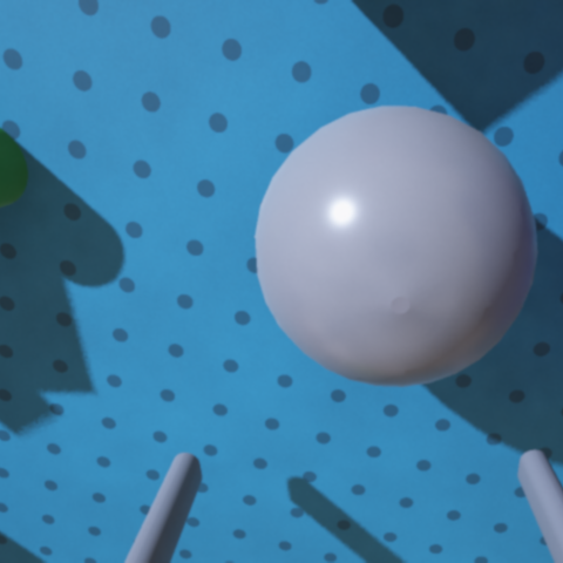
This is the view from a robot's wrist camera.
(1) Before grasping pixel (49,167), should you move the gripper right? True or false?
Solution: false
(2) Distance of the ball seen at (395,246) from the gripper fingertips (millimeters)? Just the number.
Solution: 90
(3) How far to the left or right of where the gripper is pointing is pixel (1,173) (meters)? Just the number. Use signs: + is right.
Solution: -0.096
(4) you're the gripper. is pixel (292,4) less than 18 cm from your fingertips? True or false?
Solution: true
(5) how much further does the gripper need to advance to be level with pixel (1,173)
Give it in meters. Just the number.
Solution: 0.014
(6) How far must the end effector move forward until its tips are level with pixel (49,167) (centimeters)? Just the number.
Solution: 2.4
